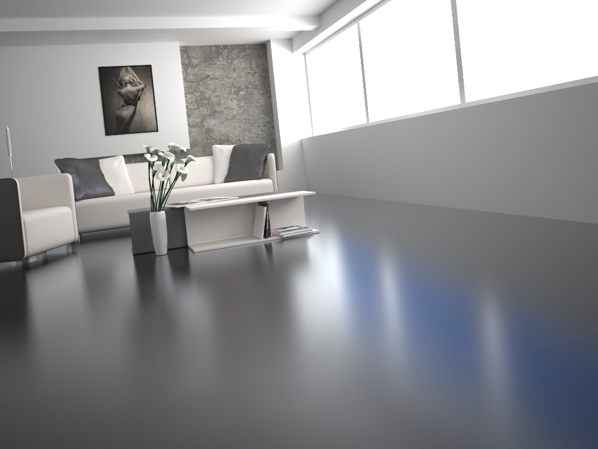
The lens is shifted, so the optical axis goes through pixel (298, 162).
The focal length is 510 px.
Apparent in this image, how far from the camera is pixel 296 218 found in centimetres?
421

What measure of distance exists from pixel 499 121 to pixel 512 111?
6.6 inches

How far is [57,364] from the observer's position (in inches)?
67.6

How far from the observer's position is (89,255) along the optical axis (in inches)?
157

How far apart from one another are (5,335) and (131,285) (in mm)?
756

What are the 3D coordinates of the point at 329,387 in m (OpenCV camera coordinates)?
(0.08, 0.59, 1.35)

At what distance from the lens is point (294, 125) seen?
837 centimetres

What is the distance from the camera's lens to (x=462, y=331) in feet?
5.39

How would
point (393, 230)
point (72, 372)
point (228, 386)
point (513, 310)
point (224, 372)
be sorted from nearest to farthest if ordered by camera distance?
point (228, 386) → point (224, 372) → point (72, 372) → point (513, 310) → point (393, 230)

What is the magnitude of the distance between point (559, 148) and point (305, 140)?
16.7 feet

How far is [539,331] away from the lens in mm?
1580

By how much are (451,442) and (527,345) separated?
0.57 m

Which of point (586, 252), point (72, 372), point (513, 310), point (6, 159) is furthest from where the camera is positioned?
point (6, 159)

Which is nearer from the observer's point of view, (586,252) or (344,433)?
(344,433)

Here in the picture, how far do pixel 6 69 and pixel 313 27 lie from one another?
4278 millimetres

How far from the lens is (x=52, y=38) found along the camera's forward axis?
6903mm

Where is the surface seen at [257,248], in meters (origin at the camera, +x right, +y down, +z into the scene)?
(-0.28, 0.59, 3.54)

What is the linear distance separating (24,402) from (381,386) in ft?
3.26

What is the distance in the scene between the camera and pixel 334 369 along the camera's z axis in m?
1.46

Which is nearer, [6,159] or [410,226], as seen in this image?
[410,226]

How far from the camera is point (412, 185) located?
17.3 feet

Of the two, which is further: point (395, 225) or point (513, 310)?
point (395, 225)

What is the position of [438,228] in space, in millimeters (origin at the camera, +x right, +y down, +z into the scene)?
(982, 462, 3626)
